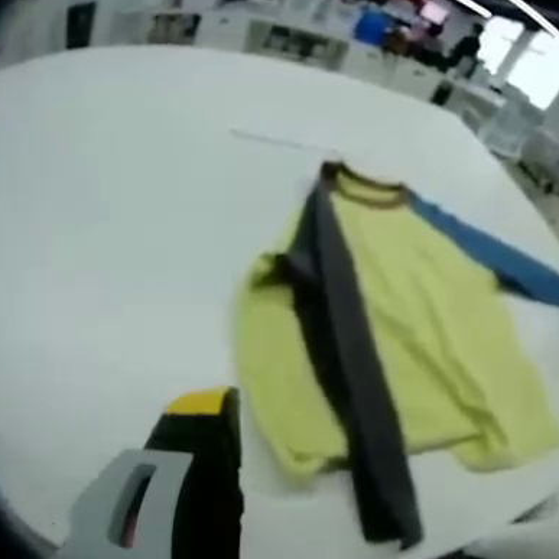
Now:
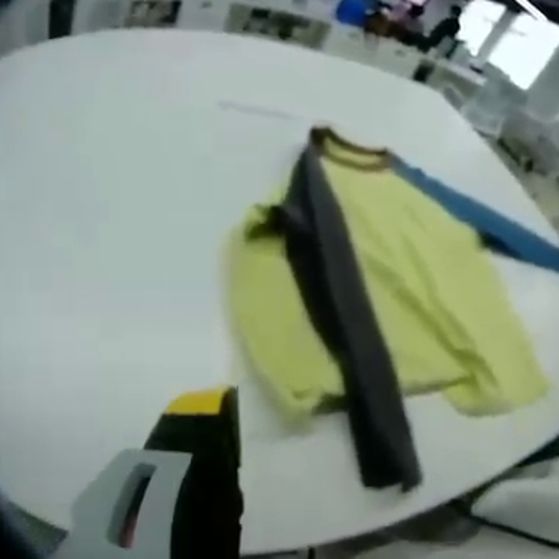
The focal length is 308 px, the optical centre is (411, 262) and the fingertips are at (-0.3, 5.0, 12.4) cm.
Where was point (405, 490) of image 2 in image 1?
[406, 547]
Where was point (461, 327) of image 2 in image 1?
[472, 381]
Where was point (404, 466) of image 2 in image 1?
[405, 522]
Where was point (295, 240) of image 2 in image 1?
[303, 291]
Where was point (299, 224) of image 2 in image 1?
[307, 274]
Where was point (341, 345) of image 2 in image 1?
[346, 403]
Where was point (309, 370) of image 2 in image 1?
[313, 431]
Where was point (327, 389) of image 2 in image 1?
[330, 452]
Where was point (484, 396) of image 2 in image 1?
[493, 452]
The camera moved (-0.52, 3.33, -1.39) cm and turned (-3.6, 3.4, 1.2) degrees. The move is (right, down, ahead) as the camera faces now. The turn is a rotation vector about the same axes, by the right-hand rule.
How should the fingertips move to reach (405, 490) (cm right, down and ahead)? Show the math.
In image 1: (406, 547)
Lens distortion: too large to triangulate
Depth ≈ 17.2 cm
Right of the camera ≈ -0.4 cm
Down from the camera ≈ 16.0 cm
Offset = (right, down, depth) - fingertips = (-0.4, 16.0, 17.2) - (-0.3, 5.0, 12.4) = (-0.1, 11.0, 4.8) cm
If I closed now, would that point be between the fingertips? no
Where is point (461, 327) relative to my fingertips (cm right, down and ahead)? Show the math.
In image 1: (472, 381)
Lens distortion: too large to triangulate
Depth ≈ 31.2 cm
Right of the camera ≈ 5.2 cm
Down from the camera ≈ 6.7 cm
Offset = (right, down, depth) - fingertips = (5.2, 6.7, 31.2) - (-0.3, 5.0, 12.4) = (5.5, 1.7, 18.8) cm
If I closed now, would that point be between the fingertips? no
